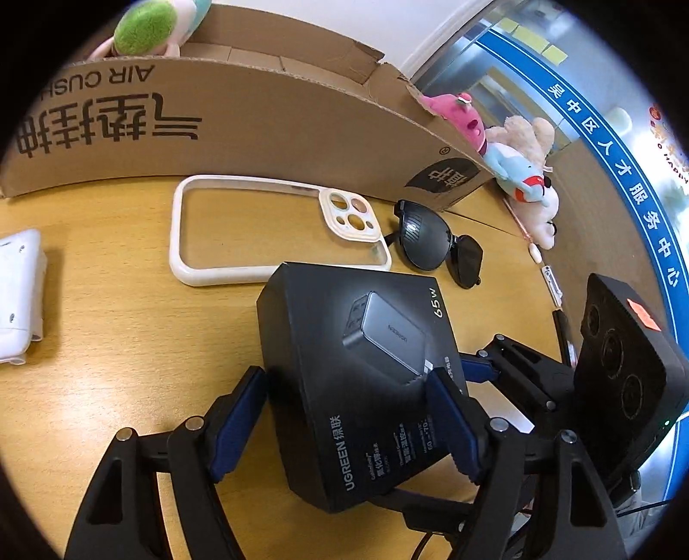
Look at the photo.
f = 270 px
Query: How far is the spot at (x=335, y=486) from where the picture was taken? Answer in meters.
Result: 0.079 meters from the camera.
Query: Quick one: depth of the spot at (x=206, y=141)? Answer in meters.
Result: The camera is 0.115 meters from the spot at (x=206, y=141).
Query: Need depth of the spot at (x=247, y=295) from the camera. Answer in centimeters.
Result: It's 13.6 centimeters away.
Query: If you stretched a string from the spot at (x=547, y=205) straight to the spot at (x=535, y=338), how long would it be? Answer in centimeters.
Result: Around 34.2 centimeters, point to point.
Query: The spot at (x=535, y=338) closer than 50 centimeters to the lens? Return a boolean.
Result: True
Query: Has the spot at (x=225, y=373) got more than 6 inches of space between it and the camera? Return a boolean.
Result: False
